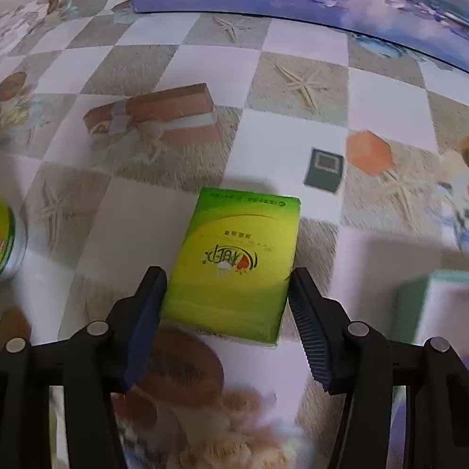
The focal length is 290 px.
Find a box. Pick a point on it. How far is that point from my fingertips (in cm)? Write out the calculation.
Where the fingertips would meet: at (226, 276), depth ≈ 12.9 cm
Box: at (230, 273), depth ≈ 10.9 cm
Ahead = object depth - fingertip depth = 10.9 - 12.9 = -2.0 cm
Right of the fingertips ≈ 0.2 cm
Down from the fingertips ≈ -0.7 cm
Total distance = √(ahead² + right² + down²) = √((-2.0)² + 0.2² + (-0.7)²) = 2.1 cm
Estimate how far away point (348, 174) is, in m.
0.156
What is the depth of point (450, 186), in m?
0.145
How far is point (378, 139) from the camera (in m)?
0.163
